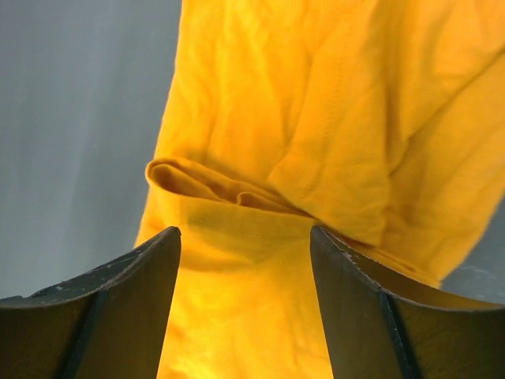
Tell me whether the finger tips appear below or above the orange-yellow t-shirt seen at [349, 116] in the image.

below

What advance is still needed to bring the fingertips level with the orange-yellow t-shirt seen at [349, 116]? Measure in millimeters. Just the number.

30

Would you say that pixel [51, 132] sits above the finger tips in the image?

yes

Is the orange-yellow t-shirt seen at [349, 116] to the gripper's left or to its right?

right

